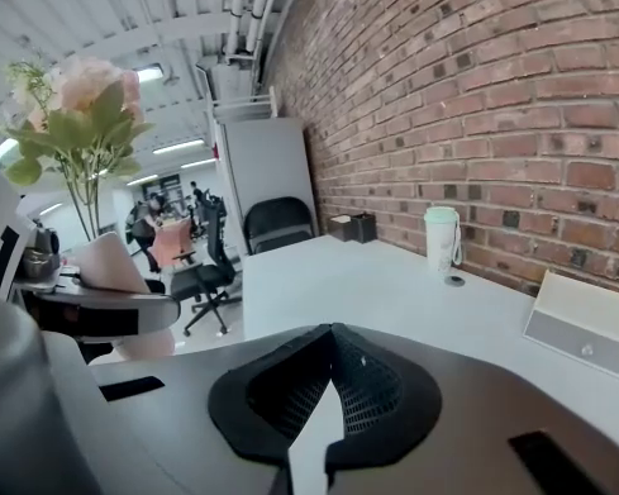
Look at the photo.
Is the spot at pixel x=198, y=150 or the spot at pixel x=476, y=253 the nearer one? It looks like the spot at pixel x=476, y=253 is nearer.
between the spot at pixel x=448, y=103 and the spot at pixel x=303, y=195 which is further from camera The spot at pixel x=303, y=195, I'd say.
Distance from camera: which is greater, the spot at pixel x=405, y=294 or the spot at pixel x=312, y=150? It's the spot at pixel x=312, y=150.
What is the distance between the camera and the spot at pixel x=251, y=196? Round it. Estimated at 114cm.
